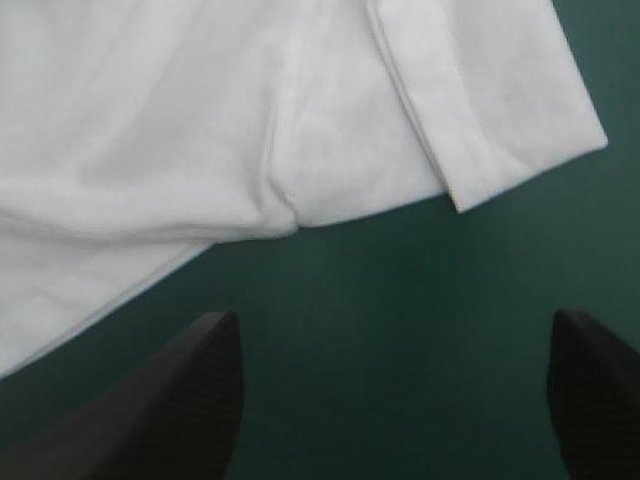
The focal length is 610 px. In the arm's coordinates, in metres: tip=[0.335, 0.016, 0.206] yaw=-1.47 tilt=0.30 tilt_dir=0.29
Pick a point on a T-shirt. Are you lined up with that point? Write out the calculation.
T-shirt: at (485, 98)
Going straight down, the gripper lands at: (405, 250)
Offset right in the image ≈ 0.031 m
Offset up in the image ≈ 0.062 m
Image right, in the arm's axes = (cos(yaw), sin(yaw)) = (cos(-1.47), sin(-1.47)) = (0.101, -0.995)
Image up, in the arm's axes = (-sin(yaw), cos(yaw)) = (0.995, 0.101)
Move = offset right × image right + offset up × image up = 0.031 × (0.101, -0.995) + 0.062 × (0.995, 0.101) = (0.065, -0.025) m
New position = tip + move = (0.335, 0.016) + (0.065, -0.025) = (0.400, -0.009) m
Length of the move = √(0.065² + (-0.025)²) = 0.070 m
Lined up (within 0.02 m)? 0.070 ≥ 0.02, so no
